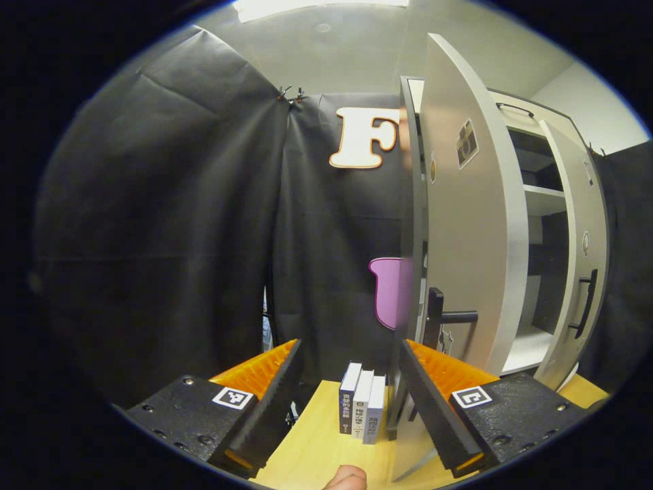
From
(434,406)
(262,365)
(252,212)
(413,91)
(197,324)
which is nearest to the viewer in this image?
(434,406)

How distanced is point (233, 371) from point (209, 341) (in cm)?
44.6

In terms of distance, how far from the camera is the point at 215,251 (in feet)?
1.546

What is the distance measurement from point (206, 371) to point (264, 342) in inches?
12.51

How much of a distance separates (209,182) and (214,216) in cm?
9.2

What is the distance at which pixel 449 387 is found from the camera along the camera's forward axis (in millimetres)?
69

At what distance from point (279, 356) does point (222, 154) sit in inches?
21.00

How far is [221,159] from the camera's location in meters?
0.462

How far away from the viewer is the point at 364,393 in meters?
0.401

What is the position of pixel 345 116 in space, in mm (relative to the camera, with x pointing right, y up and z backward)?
(52, 540, -671)

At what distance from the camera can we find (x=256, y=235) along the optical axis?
614 mm

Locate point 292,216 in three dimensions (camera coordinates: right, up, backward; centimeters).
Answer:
(-11.1, 10.6, -69.8)

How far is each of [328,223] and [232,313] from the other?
0.423 m

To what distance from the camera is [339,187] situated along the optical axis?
0.689 meters

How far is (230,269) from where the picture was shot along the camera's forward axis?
51.7cm

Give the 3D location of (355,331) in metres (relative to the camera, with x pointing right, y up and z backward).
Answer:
(0.092, -0.334, -0.685)

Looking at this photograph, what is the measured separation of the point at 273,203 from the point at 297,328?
474 mm

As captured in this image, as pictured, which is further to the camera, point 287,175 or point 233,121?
point 287,175

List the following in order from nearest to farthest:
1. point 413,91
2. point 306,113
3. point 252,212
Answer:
point 413,91 < point 252,212 < point 306,113

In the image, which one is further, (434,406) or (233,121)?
(233,121)

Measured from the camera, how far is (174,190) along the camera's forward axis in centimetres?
35.5

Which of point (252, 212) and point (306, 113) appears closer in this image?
point (252, 212)

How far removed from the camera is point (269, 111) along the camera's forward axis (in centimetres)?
61.0
